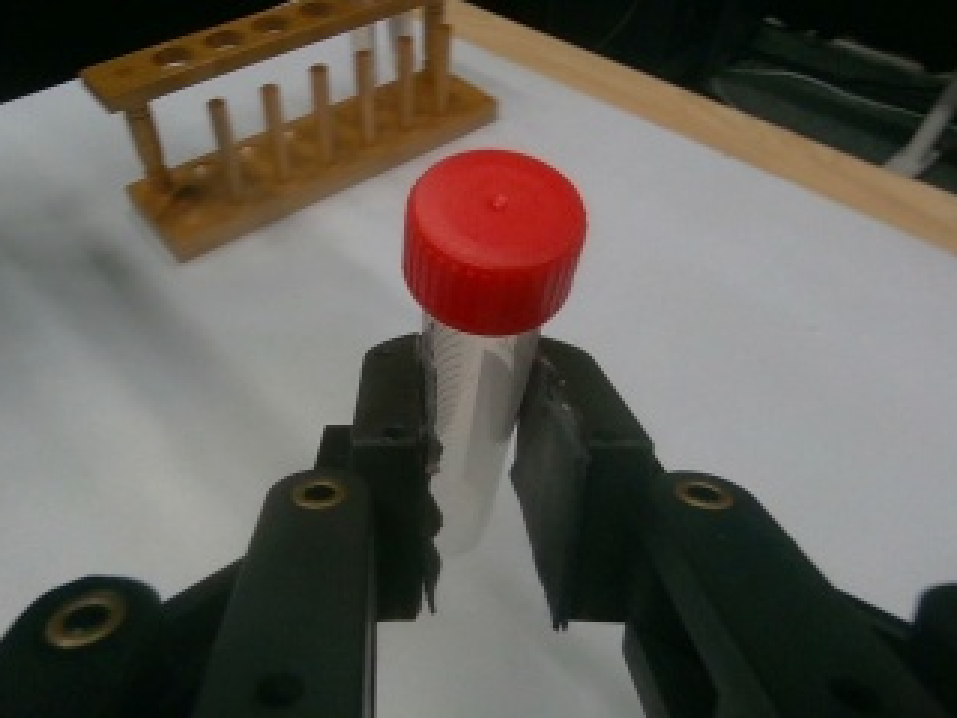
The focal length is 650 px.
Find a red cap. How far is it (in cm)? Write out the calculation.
Pixel: (494, 213)
Opposite edges: (494, 151), (494, 333)
Apparent span = 333 − 151 = 182 px
Real span ≈ 1.8 cm
Depth = focal length × real span ÷ apparent span = 650 × 1.8 ÷ 182 = 6.4 cm
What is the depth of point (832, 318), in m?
0.33
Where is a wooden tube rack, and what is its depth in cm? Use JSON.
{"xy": [210, 198], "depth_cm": 37.0}
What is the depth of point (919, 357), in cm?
30.8
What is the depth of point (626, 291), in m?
0.34
